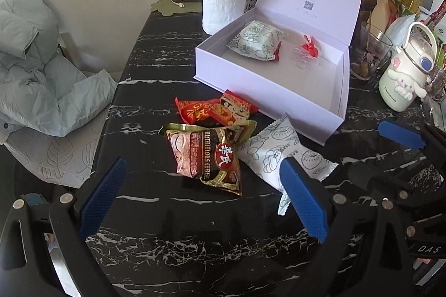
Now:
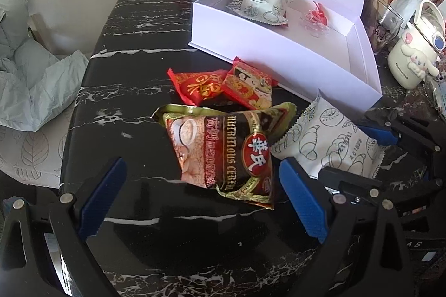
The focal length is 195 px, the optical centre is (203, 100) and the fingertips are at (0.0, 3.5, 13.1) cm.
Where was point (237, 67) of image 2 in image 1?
[223, 97]
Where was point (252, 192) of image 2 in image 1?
[223, 181]
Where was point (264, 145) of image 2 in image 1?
[229, 150]
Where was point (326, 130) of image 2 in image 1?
[272, 141]
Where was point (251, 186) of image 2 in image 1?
[221, 177]
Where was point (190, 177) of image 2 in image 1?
[182, 170]
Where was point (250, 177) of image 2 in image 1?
[219, 170]
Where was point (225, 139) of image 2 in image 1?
[203, 146]
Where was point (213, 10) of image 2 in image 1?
[209, 54]
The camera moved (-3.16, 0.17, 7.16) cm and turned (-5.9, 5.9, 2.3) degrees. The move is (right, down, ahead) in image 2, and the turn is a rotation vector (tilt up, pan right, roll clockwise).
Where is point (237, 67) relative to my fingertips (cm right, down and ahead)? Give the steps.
In image 1: (223, 97)
Lens distortion: small
With the camera's turn undone = (223, 97) rotated by (5.9, -5.9, -2.3) degrees = (202, 76)
Shift in x = 202 - 237 = -35 px
Pixels from centre = 202 - 203 = -1 px
Depth = (focal length × move right - pixels from centre × move ahead) / shift = (195 × (-3.16) - (-1) × 7.16) / (-35) = (-616.2 - (-7.16)) / (-35) = -609.04 / (-35) = 17.4 cm
Right of the camera = (x - centre x) × depth / focal length = (237 - 203) × 17.4 / 195 = 3.0 cm
Down from the camera = (y - centre y) × depth / focal length = (67 - 100) × 17.4 / 195 = -2.9 cm
Offset = (right, down, depth) - fingertips = (3.0, -2.9, 17.4) - (0.0, 3.5, 13.1) = (3.0, -6.4, 4.3) cm
Is that point where the fingertips would close? no
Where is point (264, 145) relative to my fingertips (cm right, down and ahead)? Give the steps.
In image 1: (229, 150)
Lens distortion: small
With the camera's turn undone = (229, 150) rotated by (5.9, -5.9, -2.3) degrees = (210, 128)
Shift in x = 210 - 264 = -54 px
Pixels from centre = 210 - 203 = 7 px
Depth = (focal length × move right - pixels from centre × move ahead) / shift = (195 × (-3.16) - 7 × 7.16) / (-54) = (-616.2 - 50.12) / (-54) = -666.32 / (-54) = 12.3 cm
Right of the camera ≈ 4.0 cm
Down from the camera ≈ 3.0 cm
Offset = (right, down, depth) - fingertips = (4.0, 3.0, 12.3) - (0.0, 3.5, 13.1) = (4.0, -0.5, -0.8) cm
Is that point where the fingertips would close? maybe
